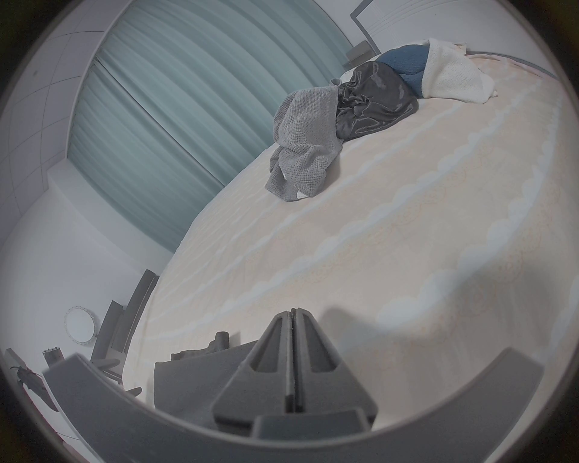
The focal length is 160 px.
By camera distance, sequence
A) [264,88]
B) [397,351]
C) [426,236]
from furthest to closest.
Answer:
1. [264,88]
2. [426,236]
3. [397,351]

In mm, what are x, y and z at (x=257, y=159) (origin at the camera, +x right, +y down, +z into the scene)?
(-201, -469, 947)

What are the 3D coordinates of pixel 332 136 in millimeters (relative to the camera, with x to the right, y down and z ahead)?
(73, -162, 236)

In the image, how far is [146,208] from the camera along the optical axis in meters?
1.578

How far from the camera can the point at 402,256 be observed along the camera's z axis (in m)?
0.090

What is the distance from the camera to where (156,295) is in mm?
591

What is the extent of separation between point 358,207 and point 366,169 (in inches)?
2.53

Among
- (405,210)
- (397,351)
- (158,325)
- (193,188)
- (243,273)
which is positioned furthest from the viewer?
(193,188)

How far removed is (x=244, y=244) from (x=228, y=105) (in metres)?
1.340

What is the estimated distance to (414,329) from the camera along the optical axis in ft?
0.202

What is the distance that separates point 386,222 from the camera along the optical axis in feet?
0.373

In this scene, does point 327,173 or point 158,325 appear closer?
point 327,173

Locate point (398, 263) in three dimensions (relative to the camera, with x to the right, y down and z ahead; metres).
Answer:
(0.072, 0.021, 0.090)

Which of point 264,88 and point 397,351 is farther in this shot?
point 264,88

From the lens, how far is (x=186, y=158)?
1250 mm

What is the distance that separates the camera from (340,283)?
0.110 meters

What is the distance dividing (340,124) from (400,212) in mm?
216

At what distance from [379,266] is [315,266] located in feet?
0.180

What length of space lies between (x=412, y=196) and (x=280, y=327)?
5.45 inches

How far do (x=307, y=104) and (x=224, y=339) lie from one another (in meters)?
0.338

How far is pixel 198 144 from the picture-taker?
1.180 metres

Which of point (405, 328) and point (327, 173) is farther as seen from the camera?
point (327, 173)

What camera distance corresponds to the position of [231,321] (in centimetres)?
16.1
